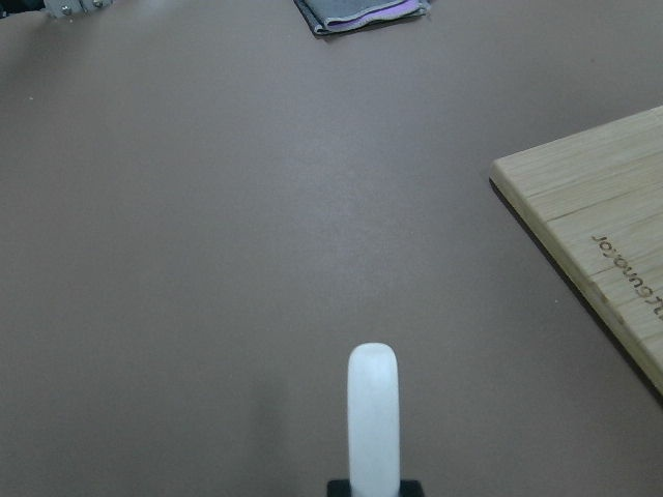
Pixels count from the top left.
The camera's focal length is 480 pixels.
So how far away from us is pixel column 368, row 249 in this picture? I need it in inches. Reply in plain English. From the viewpoint of this photo, pixel column 368, row 249 is 12.8 in away.
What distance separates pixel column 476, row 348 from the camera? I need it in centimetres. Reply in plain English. Pixel column 476, row 348 appears at a camera distance of 28.1 cm.
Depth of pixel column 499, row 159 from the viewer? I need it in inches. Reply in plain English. Pixel column 499, row 159 is at a depth of 13.6 in.
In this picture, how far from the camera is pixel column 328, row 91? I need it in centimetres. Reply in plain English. Relative to the camera, pixel column 328, row 91 sits at a depth of 42.6 cm.
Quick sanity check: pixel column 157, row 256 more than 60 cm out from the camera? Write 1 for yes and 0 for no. 0
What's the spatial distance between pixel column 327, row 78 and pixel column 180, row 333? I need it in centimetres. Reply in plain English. A straight line from pixel column 327, row 78 to pixel column 180, row 333 would be 26.6 cm long.
